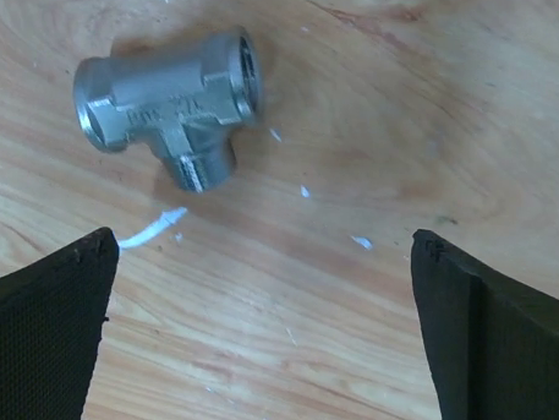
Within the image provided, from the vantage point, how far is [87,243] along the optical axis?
0.132 m

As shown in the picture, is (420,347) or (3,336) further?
(420,347)

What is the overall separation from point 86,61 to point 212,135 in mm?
37

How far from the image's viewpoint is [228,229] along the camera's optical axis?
0.571ft

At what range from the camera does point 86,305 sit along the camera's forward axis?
0.420 feet

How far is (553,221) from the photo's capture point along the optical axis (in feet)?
0.536

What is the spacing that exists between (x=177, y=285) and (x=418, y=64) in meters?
0.110

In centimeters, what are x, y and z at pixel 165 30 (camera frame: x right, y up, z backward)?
(-3.1, 4.9, -14.1)

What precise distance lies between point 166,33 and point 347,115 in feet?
0.182

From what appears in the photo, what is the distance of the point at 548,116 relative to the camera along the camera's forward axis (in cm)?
14.6

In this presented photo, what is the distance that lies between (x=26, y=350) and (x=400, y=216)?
111 millimetres

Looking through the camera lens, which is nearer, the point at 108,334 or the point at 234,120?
the point at 234,120

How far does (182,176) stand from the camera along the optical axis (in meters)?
0.143

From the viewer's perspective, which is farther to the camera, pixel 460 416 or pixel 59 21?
pixel 59 21

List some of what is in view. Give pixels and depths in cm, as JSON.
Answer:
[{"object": "small tee fitting", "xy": [164, 110], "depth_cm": 12.8}]

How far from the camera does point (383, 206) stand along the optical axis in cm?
16.5

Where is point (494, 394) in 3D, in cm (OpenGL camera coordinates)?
(3.7, -3.2, -9.2)

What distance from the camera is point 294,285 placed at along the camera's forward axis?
185 mm
